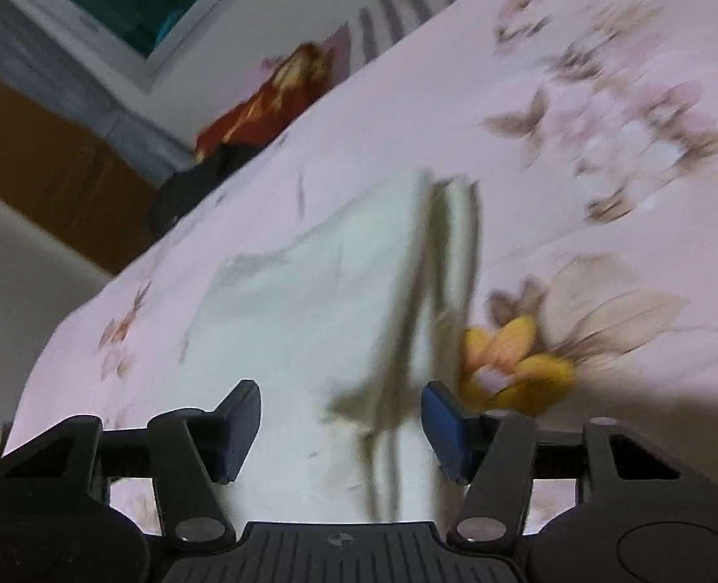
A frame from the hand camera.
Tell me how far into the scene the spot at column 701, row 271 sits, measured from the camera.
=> roughly 6.2 inches
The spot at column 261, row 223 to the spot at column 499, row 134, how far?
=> roughly 9.7 inches
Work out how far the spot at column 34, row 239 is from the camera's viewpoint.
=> roughly 89.6 inches
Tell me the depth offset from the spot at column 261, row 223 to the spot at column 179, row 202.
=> roughly 31.2 inches
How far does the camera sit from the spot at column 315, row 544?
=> roughly 2.2 inches
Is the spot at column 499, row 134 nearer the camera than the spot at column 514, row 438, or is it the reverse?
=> the spot at column 514, row 438
